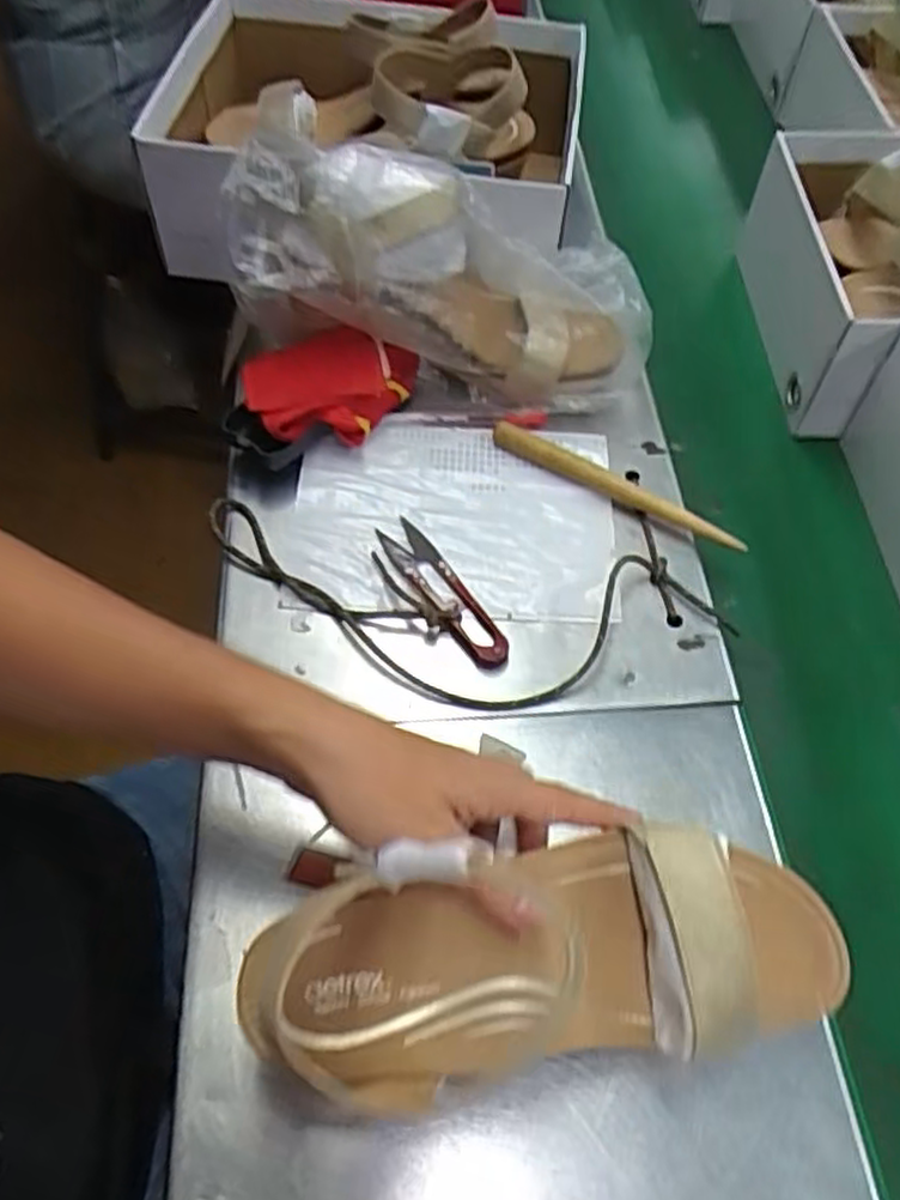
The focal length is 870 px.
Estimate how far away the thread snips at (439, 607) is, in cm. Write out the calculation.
Endpoints: (377, 529), (488, 670)
Real span ≈ 10.7 cm
Apparent span = √((488 − 377)² + (670 − 529)²) = 179 px
Distance = focal length × real span ÷ apparent span = 870 × 10.7 ÷ 179 = 52.0 cm
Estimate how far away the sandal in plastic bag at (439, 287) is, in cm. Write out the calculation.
Endpoints: (225, 199), (650, 343)
Real span ≈ 29.3 cm
Apparent span = √((650 − 225)² + (343 − 199)²) = 449 px
Distance = focal length × real span ÷ apparent span = 870 × 29.3 ÷ 449 = 56.8 cm
